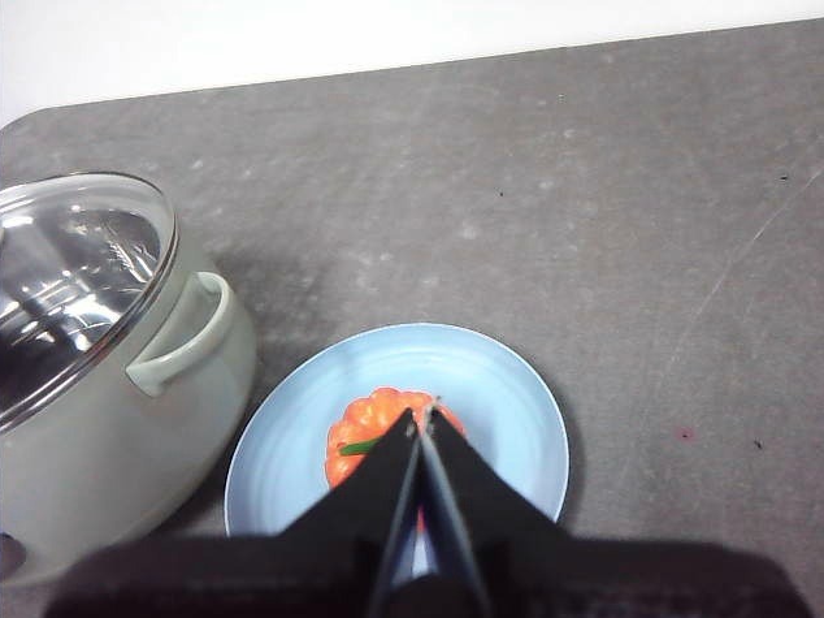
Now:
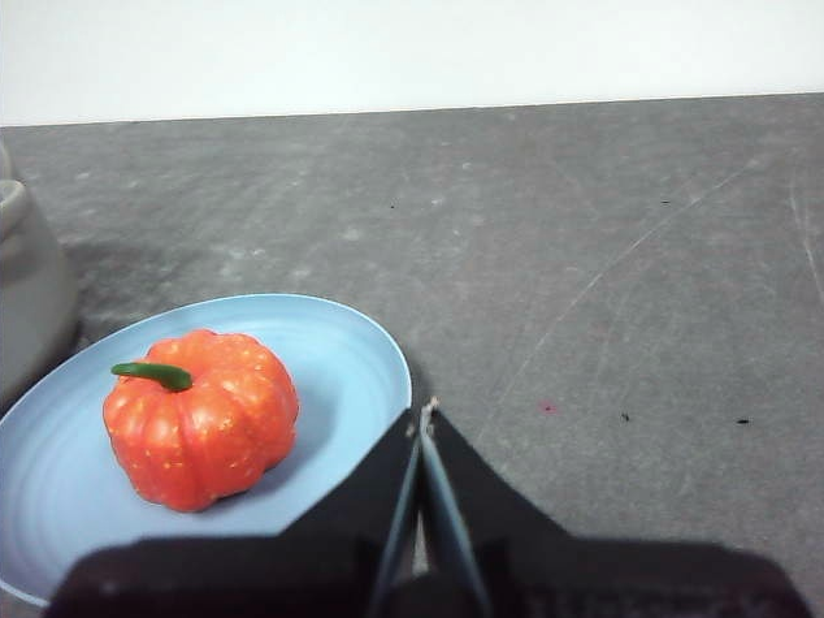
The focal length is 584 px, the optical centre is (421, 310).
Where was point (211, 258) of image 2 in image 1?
[344, 265]
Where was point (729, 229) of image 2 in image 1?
out of view
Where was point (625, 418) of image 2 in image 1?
[758, 446]
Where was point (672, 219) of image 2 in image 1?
[793, 201]
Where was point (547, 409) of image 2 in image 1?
[685, 436]
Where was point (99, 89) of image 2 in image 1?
[186, 58]
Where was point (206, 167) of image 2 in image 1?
[309, 148]
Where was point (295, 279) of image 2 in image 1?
[426, 288]
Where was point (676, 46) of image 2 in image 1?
out of view
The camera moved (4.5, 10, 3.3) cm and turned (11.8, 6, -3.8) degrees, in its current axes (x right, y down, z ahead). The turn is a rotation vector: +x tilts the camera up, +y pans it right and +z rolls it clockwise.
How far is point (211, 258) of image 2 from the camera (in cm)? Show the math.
Same point in image 1: (344, 265)
Lens distortion: small
Corrected for the turn = (344, 265) rotated by (-11.8, -6, 3.8) degrees = (279, 379)
Parallax in y = 379 - 258 = 121 px
Pixels from centre = 379 - 310 = 69 px
Depth = (focal length * move down - pixels from centre * move ahead) / parallax = (584 * 10 - 69 * 3.3) / 121 = (5840 - 227.7) / 121 = 5612.3 / 121 = 46.4 cm
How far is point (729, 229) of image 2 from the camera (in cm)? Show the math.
Same point in image 1: out of view, so can't triangulate
Estimated depth: about 42.4 cm
